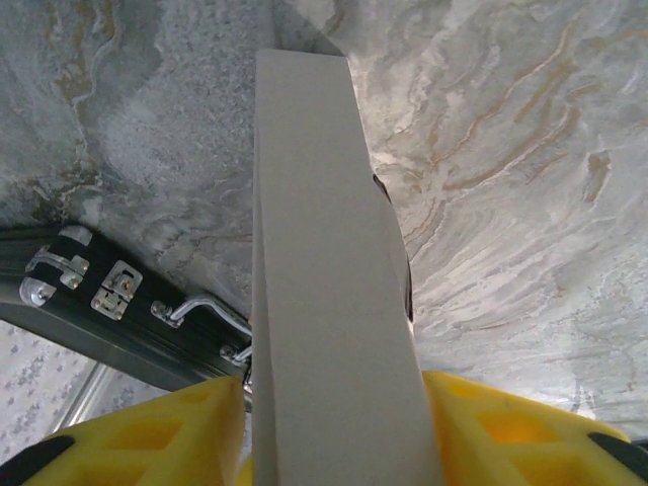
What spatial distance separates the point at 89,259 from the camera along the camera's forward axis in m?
0.288

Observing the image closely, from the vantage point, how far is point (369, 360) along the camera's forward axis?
0.235 ft

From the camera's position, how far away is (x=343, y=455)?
6.3cm

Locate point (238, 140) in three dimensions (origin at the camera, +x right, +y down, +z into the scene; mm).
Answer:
(-37, -44, 167)

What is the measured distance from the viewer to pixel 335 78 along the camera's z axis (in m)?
0.114

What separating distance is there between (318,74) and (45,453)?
106 mm

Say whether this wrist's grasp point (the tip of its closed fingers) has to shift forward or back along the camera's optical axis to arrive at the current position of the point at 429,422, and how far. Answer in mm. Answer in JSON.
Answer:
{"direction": "back", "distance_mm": 26}

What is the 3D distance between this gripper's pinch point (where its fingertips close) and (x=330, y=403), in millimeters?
28

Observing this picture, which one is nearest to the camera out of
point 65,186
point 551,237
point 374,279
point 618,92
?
point 374,279

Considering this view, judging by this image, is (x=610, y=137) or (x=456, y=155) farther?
(x=456, y=155)

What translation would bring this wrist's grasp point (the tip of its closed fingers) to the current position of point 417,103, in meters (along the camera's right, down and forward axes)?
(0.029, -0.081, 0.034)

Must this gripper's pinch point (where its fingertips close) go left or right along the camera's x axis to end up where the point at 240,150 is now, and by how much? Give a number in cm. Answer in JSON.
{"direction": "left", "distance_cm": 3.8}

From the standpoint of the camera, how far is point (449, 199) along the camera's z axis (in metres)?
0.161

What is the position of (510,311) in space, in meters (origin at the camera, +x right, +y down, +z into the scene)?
(0.105, 0.039, 0.223)

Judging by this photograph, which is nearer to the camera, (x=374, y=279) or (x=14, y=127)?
(x=374, y=279)

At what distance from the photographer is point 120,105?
170 mm

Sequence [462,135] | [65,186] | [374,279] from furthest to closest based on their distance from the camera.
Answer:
1. [65,186]
2. [462,135]
3. [374,279]

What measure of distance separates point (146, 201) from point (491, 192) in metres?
0.194

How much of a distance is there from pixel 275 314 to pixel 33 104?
192mm

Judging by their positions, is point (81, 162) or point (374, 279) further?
point (81, 162)

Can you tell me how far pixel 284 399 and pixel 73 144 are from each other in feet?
0.676

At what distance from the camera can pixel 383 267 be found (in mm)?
82

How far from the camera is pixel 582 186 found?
136mm

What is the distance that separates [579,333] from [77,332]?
0.378 m

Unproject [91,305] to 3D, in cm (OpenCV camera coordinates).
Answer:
(-17.1, 4.5, 28.8)

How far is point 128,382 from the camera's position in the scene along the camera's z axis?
29.75 inches

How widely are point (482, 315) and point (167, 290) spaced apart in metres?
0.263
